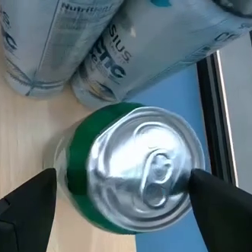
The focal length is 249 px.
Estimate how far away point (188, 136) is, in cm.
11.1
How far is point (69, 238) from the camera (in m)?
0.201
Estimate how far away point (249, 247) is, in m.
0.068
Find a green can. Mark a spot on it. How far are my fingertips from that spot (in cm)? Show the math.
Where the fingertips would meet: pixel (126, 180), depth: about 10.9 cm
Green can: pixel (134, 179), depth: about 10.1 cm
Forward = object depth - fingertip depth = 10.1 - 10.9 = -0.8 cm
Right of the fingertips: about 0.2 cm
Down from the fingertips: about -0.2 cm
Total distance = sqrt(forward^2 + right^2 + down^2) = sqrt((-0.8)^2 + 0.2^2 + (-0.2)^2) = 0.8 cm
